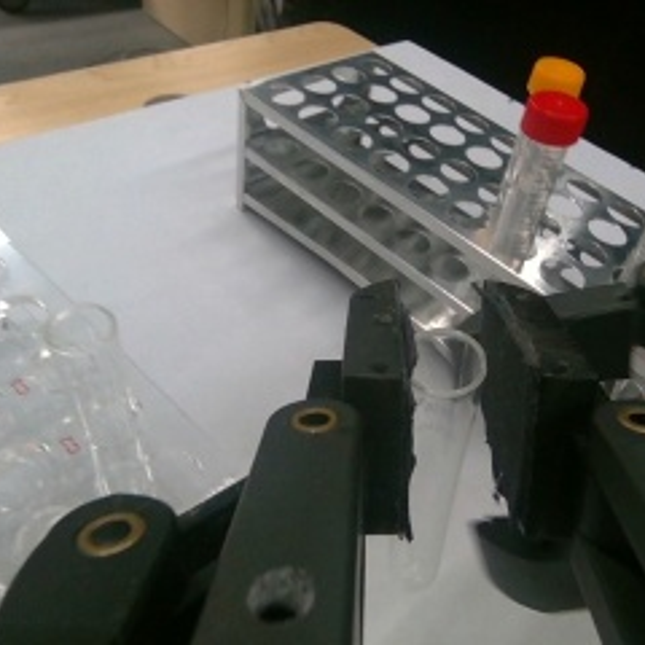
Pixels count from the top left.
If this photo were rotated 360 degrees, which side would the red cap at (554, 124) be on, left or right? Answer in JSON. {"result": "right"}
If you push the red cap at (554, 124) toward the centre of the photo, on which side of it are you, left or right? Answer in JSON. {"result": "right"}
